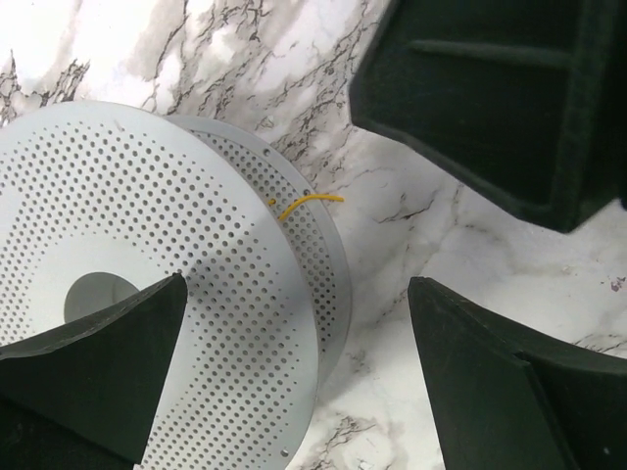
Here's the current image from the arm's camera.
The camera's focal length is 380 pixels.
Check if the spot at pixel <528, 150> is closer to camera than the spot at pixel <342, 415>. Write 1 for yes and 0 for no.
1
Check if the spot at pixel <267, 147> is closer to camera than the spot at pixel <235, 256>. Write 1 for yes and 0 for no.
0
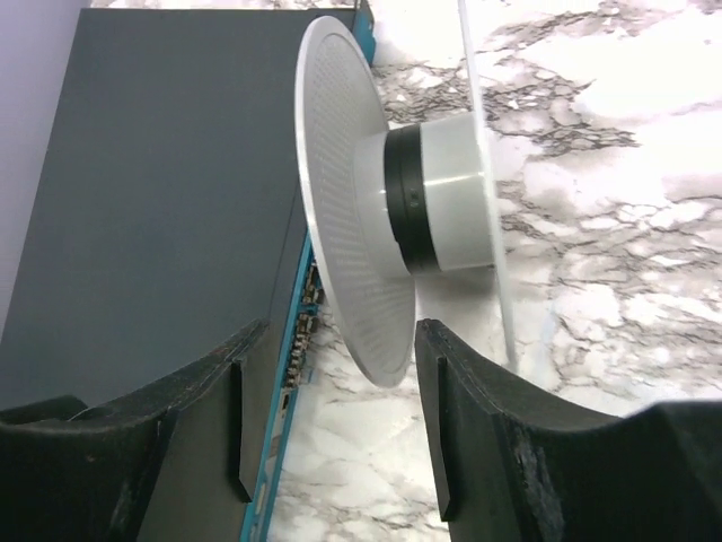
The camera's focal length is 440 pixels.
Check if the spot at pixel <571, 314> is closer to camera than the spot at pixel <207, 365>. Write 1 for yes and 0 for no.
0
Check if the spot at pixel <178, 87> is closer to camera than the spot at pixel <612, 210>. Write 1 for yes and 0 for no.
0
